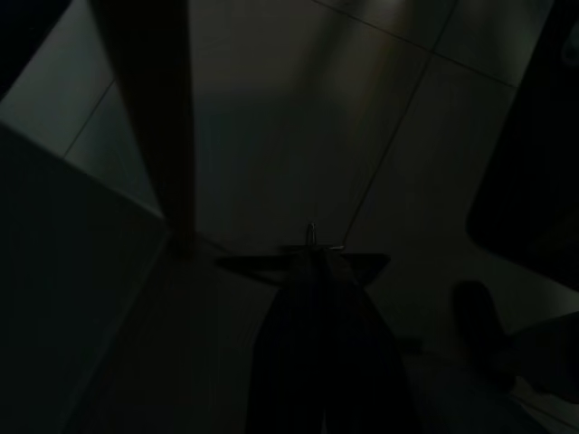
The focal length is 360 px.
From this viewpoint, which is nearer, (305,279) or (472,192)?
(305,279)

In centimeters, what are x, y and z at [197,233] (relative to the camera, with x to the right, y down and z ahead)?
(-17.2, 3.0, 67.4)

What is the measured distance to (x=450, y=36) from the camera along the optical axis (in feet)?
2.558

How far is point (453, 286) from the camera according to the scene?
658mm

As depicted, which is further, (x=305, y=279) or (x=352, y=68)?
(x=352, y=68)

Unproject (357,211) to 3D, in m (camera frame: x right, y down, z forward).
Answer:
(0.128, -0.013, 0.683)

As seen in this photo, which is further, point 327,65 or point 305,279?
point 327,65

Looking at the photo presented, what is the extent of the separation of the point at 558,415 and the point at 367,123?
624 mm

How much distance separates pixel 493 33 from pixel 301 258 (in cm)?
91.9

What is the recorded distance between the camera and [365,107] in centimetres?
73.5

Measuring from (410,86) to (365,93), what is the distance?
9.8 centimetres

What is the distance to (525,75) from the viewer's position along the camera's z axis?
770 mm

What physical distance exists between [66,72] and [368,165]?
2.252 feet

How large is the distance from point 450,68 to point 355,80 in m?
0.209

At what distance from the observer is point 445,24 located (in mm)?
786

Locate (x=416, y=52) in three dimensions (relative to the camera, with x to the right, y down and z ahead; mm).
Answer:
(272, -355, 769)

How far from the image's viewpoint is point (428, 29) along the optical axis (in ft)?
2.564

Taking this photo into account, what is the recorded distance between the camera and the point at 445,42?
77.6cm

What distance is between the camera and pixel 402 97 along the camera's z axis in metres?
0.742

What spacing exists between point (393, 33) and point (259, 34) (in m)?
0.293

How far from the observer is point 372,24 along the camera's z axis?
0.780 meters
